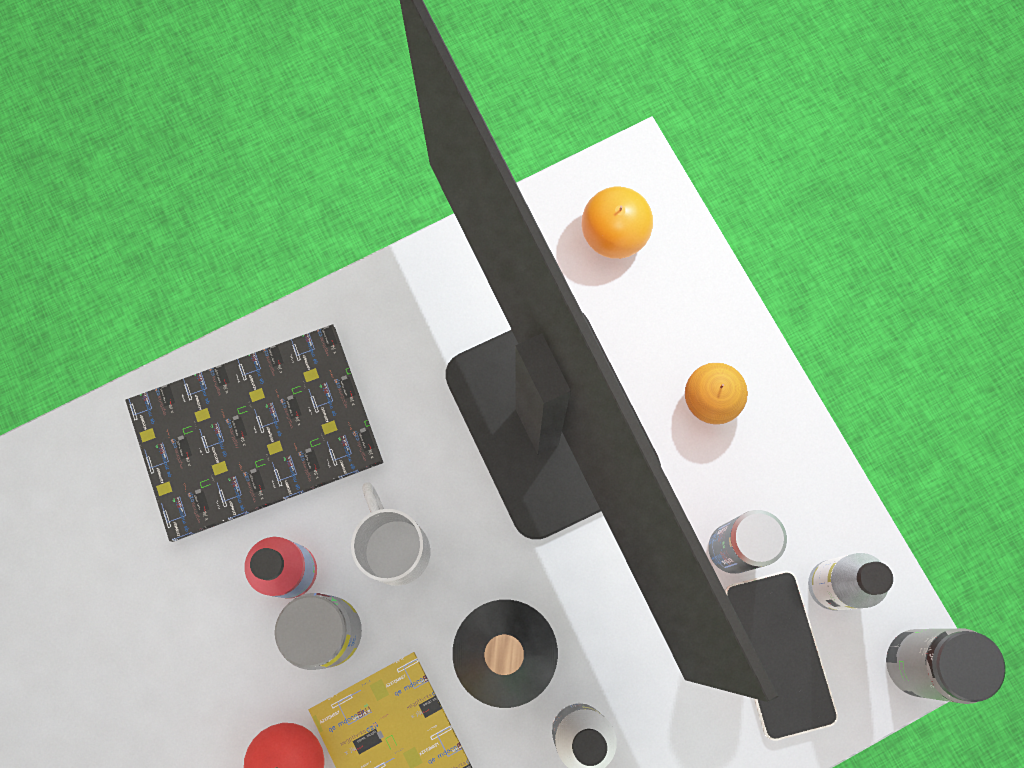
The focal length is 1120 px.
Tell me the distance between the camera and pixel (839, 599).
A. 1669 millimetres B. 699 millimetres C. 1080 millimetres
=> C
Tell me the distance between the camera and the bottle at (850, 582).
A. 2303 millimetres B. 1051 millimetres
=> B
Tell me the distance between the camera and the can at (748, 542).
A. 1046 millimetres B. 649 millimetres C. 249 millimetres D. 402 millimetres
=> A
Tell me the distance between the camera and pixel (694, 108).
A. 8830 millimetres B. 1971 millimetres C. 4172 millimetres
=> B
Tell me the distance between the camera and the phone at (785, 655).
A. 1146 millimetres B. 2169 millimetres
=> A
